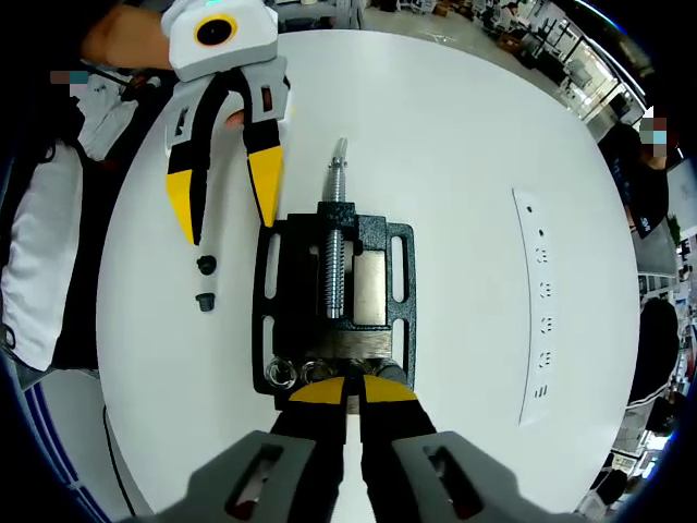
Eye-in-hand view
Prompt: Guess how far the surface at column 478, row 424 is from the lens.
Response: 17.4 cm.

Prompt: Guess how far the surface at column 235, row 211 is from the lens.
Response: 20.3 cm.

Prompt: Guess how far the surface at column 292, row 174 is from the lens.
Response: 21.3 cm.

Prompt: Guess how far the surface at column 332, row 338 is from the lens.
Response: 14.2 cm.

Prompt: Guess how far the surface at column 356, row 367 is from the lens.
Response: 13.6 cm.

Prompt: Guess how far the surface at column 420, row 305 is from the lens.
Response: 19.5 cm.

